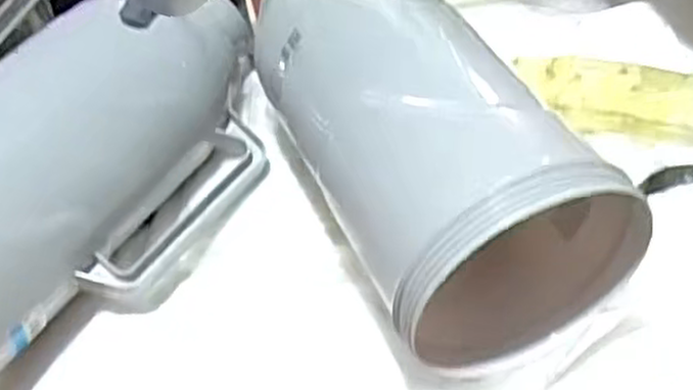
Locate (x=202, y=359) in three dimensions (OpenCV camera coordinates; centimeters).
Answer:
(-9.9, 11.5, 57.0)

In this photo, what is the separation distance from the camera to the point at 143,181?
0.605 m

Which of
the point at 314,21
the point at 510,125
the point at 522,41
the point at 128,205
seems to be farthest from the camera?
the point at 522,41

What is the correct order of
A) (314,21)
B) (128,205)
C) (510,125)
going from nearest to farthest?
(510,125), (314,21), (128,205)

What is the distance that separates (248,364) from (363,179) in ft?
0.528

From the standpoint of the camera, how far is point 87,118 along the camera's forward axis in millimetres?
590

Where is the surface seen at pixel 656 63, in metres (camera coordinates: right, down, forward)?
(0.252, -0.107, 0.639)

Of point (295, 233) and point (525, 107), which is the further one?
point (295, 233)

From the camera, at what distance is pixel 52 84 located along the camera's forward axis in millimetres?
585

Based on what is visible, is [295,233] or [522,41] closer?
[295,233]

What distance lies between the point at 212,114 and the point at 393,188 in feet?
0.699

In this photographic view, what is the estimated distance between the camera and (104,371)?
57.2cm

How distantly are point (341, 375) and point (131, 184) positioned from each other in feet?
0.673

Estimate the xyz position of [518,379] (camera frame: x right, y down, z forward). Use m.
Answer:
(0.106, 0.114, 0.489)

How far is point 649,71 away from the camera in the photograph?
61.3cm

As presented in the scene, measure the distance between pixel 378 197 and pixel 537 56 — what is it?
9.98 inches

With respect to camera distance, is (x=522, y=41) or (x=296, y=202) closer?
(x=296, y=202)

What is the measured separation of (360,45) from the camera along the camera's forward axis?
52.4 centimetres

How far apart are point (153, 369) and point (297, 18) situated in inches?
10.19

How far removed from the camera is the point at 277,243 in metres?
0.605

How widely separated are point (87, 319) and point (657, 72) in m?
0.464

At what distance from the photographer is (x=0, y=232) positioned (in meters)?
0.539

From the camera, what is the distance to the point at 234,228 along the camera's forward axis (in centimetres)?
62.2
